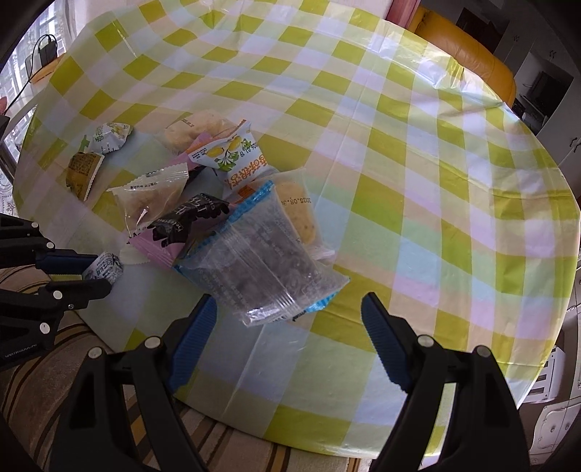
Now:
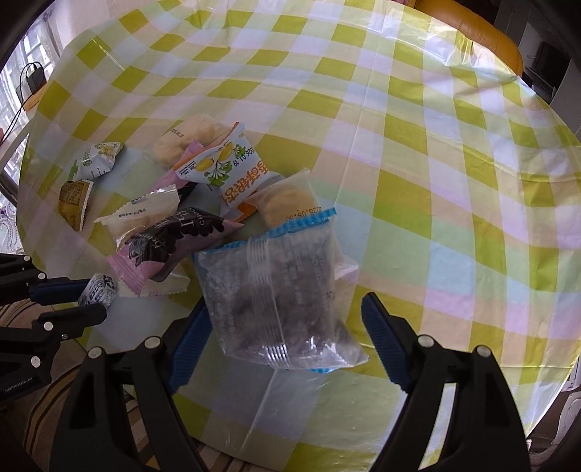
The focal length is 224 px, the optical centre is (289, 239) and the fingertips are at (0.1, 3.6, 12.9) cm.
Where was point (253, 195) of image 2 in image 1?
[252, 182]
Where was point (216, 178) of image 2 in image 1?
[225, 164]
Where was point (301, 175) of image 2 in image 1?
[298, 171]
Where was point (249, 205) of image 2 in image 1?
[251, 189]
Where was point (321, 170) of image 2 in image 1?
[311, 169]
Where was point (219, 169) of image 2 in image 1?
[228, 157]
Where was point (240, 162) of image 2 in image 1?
[245, 153]
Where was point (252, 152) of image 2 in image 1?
[255, 146]
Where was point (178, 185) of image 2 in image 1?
[189, 167]
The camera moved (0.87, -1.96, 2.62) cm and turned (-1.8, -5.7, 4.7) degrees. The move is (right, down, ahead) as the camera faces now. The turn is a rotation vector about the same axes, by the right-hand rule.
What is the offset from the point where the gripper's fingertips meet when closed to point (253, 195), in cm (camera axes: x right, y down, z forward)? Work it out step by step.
Match in image 1: (252, 182)
Lens distortion: small
With the camera's turn undone = (252, 182) rotated by (1.8, 5.7, -4.7) degrees = (270, 178)
Parallax in x = 270 - 253 = 17 px
Pixels from centre = 270 - 289 = -19 px
Depth = (focal length × move right - pixels from centre × move ahead) / parallax = (224 × 0.87 - (-19) × 2.62) / 17 = (194.88 - (-49.78)) / 17 = 244.66 / 17 = 14.4 cm
Right of the camera = (x - centre x) × depth / focal length = (253 - 289) × 14.4 / 224 = -2.3 cm
Down from the camera = (y - centre y) × depth / focal length = (195 - 239) × 14.4 / 224 = -2.8 cm
From the fingertips = (right, down, depth) - fingertips = (-2.3, -2.8, 14.4) - (0.1, 3.6, 12.9) = (-2.4, -6.4, 1.5) cm
Between the fingers? no
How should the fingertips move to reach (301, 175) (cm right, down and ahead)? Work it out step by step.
Match in image 1: (298, 171)
Lens distortion: too large to triangulate
Estimated depth ≈ 15.2 cm
Right of the camera = (x - centre x) × depth / focal length = (301 - 289) × 15.2 / 224 = 0.8 cm
Down from the camera = (y - centre y) × depth / focal length = (175 - 239) × 15.2 / 224 = -4.3 cm
From the fingertips = (right, down, depth) - fingertips = (0.8, -4.3, 15.2) - (0.1, 3.6, 12.9) = (0.7, -7.9, 2.3) cm
Between the fingers? no
